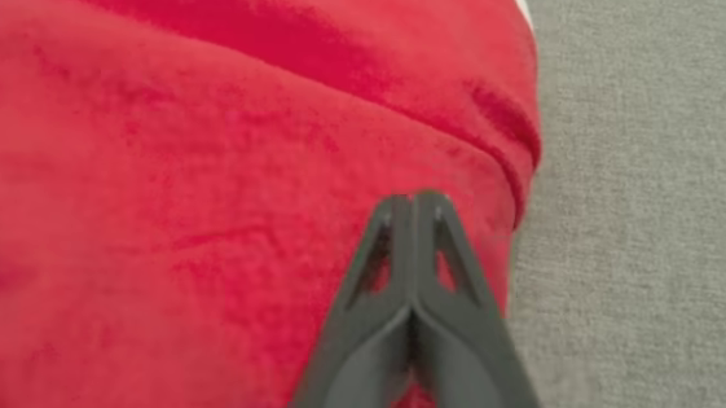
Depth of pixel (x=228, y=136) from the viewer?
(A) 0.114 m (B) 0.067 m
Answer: (A) 0.114 m
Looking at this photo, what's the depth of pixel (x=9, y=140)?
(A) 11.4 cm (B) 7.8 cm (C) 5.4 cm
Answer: (A) 11.4 cm
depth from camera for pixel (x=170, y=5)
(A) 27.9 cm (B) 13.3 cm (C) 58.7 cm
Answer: (B) 13.3 cm
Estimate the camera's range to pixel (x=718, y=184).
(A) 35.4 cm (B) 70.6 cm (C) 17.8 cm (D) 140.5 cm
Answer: (C) 17.8 cm
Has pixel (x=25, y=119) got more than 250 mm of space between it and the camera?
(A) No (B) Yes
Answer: (A) No
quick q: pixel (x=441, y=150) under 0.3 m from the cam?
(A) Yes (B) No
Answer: (A) Yes
